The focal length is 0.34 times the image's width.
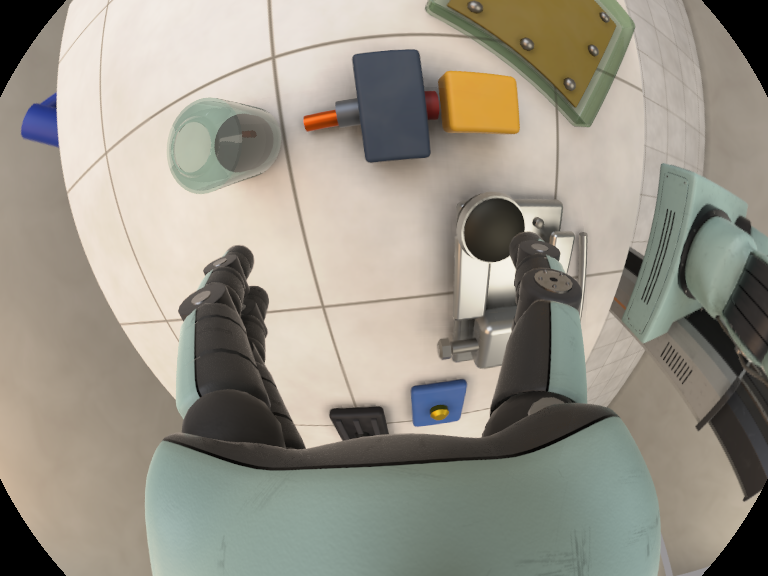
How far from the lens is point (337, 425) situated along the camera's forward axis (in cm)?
40.7

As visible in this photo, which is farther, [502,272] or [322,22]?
[502,272]

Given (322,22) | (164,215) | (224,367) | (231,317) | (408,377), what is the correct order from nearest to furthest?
(224,367) < (231,317) < (322,22) < (164,215) < (408,377)

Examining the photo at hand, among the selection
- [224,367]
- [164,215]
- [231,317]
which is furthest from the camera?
[164,215]

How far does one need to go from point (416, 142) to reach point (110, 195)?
0.413m

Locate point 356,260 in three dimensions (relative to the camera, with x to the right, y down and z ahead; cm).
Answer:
(-2.9, -2.9, 27.2)

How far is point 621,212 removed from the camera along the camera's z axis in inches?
9.37

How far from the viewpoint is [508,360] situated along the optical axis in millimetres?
70

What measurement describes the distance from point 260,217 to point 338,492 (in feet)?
0.885

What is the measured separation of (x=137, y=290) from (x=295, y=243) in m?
0.307

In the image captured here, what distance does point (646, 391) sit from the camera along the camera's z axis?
1539 mm

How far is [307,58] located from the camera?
16.3cm

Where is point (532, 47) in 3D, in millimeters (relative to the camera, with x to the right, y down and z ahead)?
(143, -232, 141)

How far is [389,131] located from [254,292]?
0.146m

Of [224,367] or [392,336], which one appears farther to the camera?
[392,336]

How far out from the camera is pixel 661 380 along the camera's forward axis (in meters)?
1.351

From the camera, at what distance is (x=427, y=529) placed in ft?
0.058

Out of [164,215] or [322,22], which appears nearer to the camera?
[322,22]

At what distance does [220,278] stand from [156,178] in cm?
25.6

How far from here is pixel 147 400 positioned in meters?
1.120

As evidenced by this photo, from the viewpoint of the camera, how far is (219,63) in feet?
0.493

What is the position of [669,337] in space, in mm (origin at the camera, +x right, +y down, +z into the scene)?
(599, 104, 293)

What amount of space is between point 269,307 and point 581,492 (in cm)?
32.8
